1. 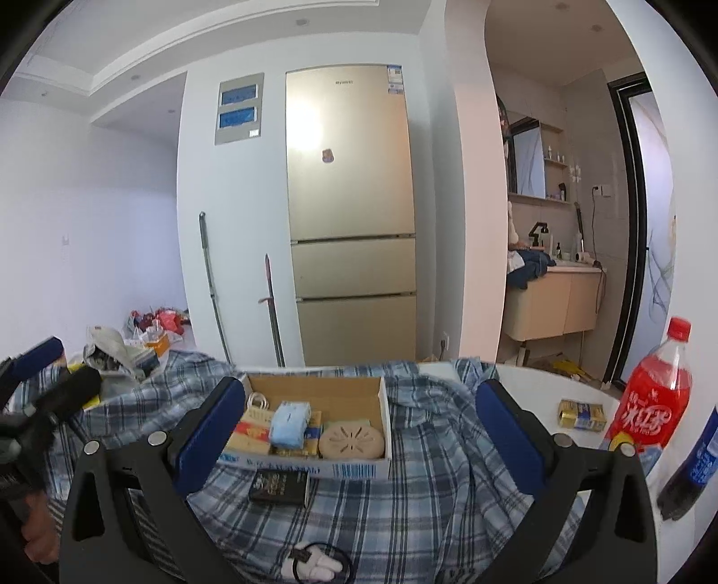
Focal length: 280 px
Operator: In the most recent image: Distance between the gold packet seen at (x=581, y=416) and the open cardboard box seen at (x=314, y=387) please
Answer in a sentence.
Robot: Going straight from the gold packet seen at (x=581, y=416) to the open cardboard box seen at (x=314, y=387) covers 0.45 meters.
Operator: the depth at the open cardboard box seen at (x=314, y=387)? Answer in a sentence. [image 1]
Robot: From the lens, the open cardboard box seen at (x=314, y=387) is about 0.45 meters away.
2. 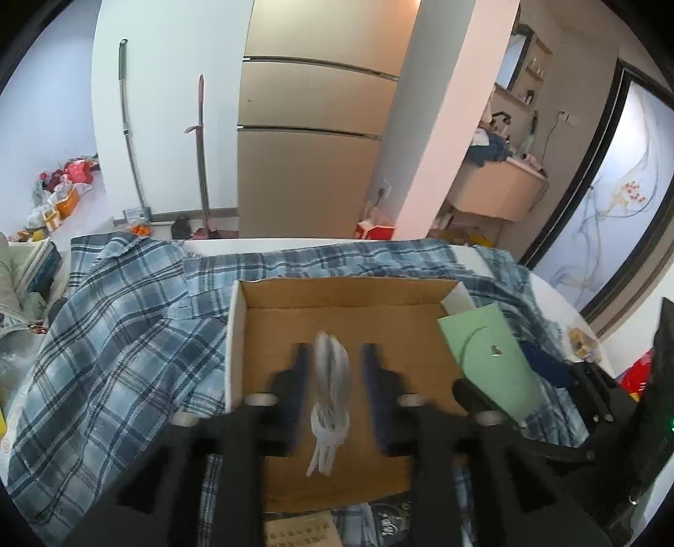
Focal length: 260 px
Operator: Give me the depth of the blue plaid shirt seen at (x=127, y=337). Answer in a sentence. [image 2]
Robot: The distance between the camera and the blue plaid shirt seen at (x=127, y=337) comes out to 0.17 meters.
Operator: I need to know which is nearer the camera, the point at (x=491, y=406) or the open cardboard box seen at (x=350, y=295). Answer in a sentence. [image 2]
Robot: Looking at the point at (x=491, y=406) and the open cardboard box seen at (x=350, y=295), the camera sits closer to the point at (x=491, y=406).
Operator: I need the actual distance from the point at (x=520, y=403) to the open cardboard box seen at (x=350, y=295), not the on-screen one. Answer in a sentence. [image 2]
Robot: The distance separating the point at (x=520, y=403) and the open cardboard box seen at (x=350, y=295) is roughly 0.19 meters.
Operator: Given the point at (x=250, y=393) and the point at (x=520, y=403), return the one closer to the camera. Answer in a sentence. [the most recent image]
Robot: Out of the point at (x=250, y=393) and the point at (x=520, y=403), closest to the camera is the point at (x=520, y=403).
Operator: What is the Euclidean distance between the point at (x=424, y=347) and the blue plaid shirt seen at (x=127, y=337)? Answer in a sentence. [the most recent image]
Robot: The Euclidean distance from the point at (x=424, y=347) to the blue plaid shirt seen at (x=127, y=337) measures 0.29 meters.
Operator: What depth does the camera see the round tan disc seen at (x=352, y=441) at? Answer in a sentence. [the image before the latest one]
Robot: The distance from the camera to the round tan disc seen at (x=352, y=441) is 0.32 meters.
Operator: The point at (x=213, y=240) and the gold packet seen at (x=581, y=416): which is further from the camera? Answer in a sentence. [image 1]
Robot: From the camera's viewpoint, the farther of the point at (x=213, y=240) and the gold packet seen at (x=581, y=416) is the point at (x=213, y=240).
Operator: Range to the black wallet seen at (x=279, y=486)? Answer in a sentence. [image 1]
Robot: Along the camera's viewing axis, the black wallet seen at (x=279, y=486) is 0.24 meters out.
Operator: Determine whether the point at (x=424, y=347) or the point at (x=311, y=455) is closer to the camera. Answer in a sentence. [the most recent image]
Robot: From the camera's viewpoint, the closer of the point at (x=424, y=347) and the point at (x=311, y=455) is the point at (x=311, y=455).
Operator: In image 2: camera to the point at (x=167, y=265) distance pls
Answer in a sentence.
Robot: The photo places the point at (x=167, y=265) at a depth of 0.25 meters.
